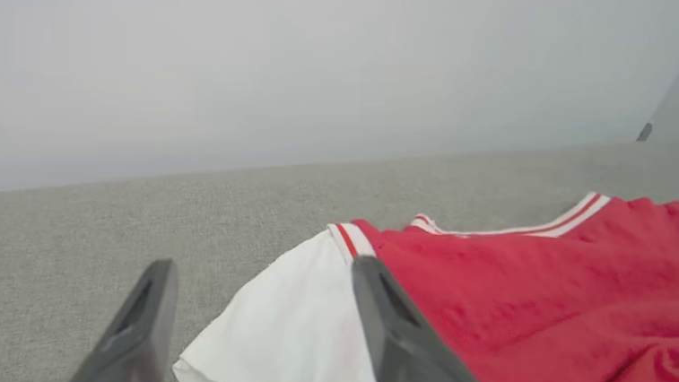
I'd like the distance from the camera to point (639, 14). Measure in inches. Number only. 22.5
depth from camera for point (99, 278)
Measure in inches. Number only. 11.0
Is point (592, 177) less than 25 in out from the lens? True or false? True
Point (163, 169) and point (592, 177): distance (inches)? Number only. 17.3
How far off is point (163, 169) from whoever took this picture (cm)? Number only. 49.1
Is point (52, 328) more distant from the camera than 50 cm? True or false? False
